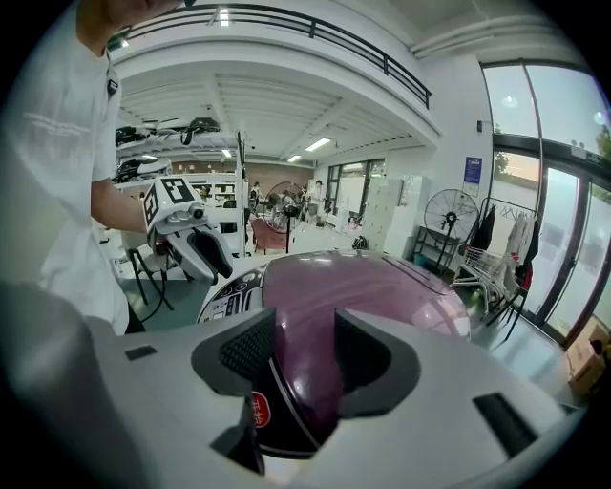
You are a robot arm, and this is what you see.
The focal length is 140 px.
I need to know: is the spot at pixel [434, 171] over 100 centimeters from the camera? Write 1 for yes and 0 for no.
1

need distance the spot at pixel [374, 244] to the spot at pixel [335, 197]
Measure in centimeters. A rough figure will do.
Approximately 277 centimeters.

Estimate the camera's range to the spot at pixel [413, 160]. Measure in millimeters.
Approximately 2454 millimeters.

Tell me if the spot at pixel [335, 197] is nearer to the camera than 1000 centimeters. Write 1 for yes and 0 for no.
1

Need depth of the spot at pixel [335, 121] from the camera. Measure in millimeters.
Approximately 2494 millimeters.

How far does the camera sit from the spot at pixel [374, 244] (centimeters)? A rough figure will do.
Approximately 322 centimeters.

